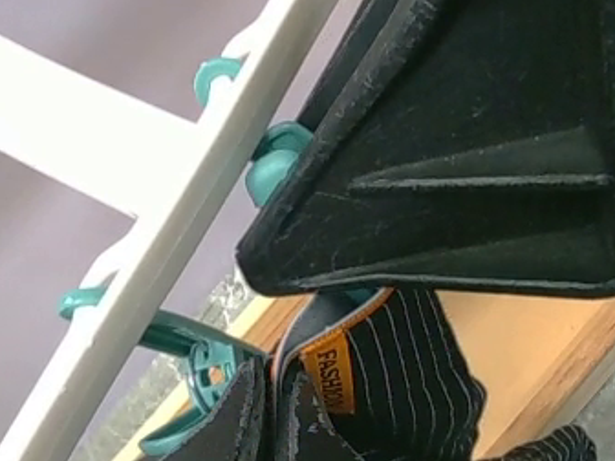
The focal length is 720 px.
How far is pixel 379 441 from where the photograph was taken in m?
0.154

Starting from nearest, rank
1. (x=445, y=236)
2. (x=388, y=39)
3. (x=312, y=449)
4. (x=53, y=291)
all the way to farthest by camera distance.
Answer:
1. (x=312, y=449)
2. (x=388, y=39)
3. (x=445, y=236)
4. (x=53, y=291)

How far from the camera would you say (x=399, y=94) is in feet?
0.406

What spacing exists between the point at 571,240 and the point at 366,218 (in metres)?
0.038

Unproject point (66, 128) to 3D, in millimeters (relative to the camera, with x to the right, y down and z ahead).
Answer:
(-50, -21, 151)

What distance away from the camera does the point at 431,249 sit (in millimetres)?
141

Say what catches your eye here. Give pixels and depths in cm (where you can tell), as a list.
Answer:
- underwear (431,401): 16.2 cm
- teal peg (196,386)
- hanger (167,174)

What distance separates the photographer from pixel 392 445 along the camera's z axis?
156 millimetres

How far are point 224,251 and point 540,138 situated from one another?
543 millimetres

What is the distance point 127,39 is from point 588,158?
444 mm

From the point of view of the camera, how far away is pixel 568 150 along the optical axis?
0.397 feet

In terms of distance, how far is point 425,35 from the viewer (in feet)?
0.374

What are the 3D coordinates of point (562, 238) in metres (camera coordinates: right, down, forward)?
(0.047, 0.002, 0.132)

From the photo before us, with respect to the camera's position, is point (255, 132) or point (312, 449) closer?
point (312, 449)

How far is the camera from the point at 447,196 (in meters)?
0.133

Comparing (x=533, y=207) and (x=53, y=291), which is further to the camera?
(x=53, y=291)

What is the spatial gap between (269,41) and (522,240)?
0.064 m

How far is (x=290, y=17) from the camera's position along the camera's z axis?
15.1cm
